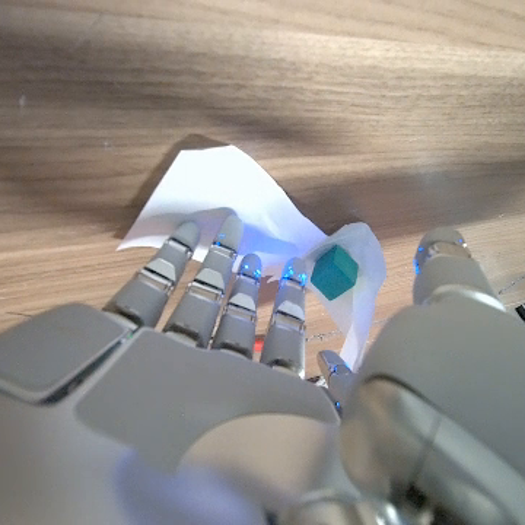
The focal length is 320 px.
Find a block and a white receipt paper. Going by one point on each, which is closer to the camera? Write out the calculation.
Block: pixel (334, 274), depth: about 18.1 cm
White receipt paper: pixel (215, 183), depth: about 15.2 cm
Comparison: 15.2 < 18.1
Closer: white receipt paper
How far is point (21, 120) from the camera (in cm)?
11.3
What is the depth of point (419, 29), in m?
0.129
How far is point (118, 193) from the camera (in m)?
0.150
